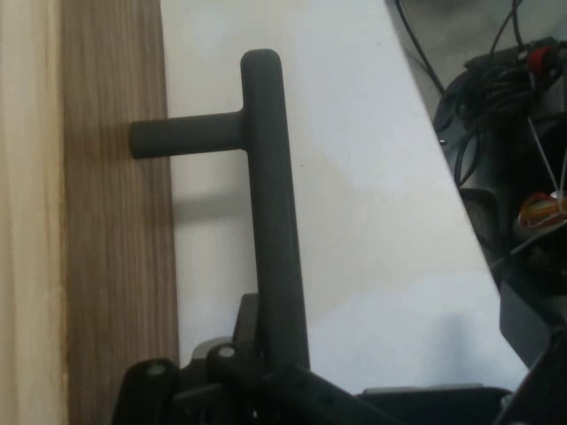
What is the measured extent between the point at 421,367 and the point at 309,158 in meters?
0.105

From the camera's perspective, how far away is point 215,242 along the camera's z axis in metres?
0.248

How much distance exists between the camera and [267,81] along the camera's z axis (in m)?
0.181

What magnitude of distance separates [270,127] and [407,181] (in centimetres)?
9.3

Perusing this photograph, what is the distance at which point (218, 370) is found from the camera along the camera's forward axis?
12.4 centimetres

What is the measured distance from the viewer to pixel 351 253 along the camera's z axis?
0.241m

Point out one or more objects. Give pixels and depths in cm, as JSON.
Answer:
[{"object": "black handle", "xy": [269, 204], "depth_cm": 17.2}]

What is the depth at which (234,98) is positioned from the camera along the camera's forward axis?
0.856ft

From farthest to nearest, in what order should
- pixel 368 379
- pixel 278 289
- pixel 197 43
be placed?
pixel 197 43
pixel 368 379
pixel 278 289

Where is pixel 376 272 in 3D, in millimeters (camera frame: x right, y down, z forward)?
(41, 27, 239)

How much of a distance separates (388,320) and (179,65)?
15.8 cm

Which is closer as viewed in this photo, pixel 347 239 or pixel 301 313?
pixel 301 313

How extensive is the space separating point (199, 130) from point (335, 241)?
0.089m

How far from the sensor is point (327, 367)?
23.2cm

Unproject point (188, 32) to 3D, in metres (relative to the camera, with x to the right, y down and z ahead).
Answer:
(-0.048, -0.090, 0.270)

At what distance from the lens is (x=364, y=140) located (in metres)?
0.252

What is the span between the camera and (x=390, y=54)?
10.21 inches

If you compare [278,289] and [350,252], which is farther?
[350,252]
